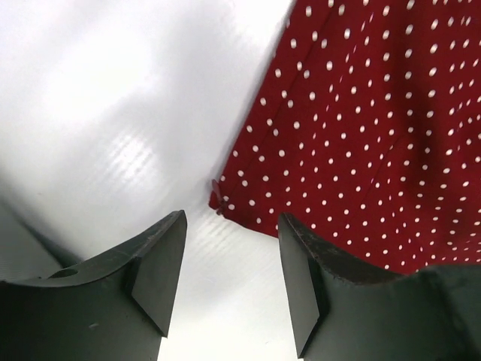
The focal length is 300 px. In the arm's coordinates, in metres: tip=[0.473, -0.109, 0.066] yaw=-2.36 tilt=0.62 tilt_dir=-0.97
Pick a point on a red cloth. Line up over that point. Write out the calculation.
Red cloth: at (358, 142)
Where the gripper would land: (225, 191)
Offset right in the image ≈ 0.088 m
Offset up in the image ≈ 0.029 m
Image right, in the arm's axes = (cos(yaw), sin(yaw)) = (cos(-2.36), sin(-2.36)) = (-0.710, -0.704)
Image up, in the arm's axes = (-sin(yaw), cos(yaw)) = (0.704, -0.710)
Move = offset right × image right + offset up × image up = 0.088 × (-0.710, -0.704) + 0.029 × (0.704, -0.710) = (-0.042, -0.083) m
New position = tip + move = (0.473, -0.109) + (-0.042, -0.083) = (0.431, -0.192) m
Length of the move = √((-0.042)² + (-0.083)²) = 0.093 m
Lined up before the move (within 0.02 m)? 0.093 ≥ 0.02, so no
